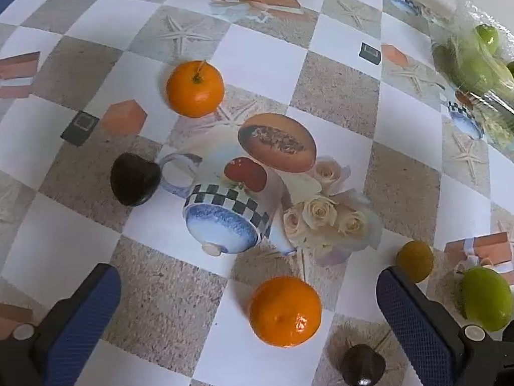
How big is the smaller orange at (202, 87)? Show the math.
Real span ≈ 3.6 cm
Opposite edges: (167, 96), (223, 82)
Span in pixels = sqrt((223 - 167)^2 + (96 - 82)^2) = 58 px
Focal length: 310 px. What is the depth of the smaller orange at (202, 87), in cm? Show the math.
Depth = focal length * real span / span in pixels = 310 * 3.6 / 58 = 19.2 cm
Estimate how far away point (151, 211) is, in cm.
17.5
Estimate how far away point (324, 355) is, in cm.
15.5
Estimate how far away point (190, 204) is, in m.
0.179
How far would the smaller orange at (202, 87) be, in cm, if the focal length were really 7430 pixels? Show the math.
Depth = focal length * real span / span in pixels = 7430 * 3.6 / 58 = 461.2 cm
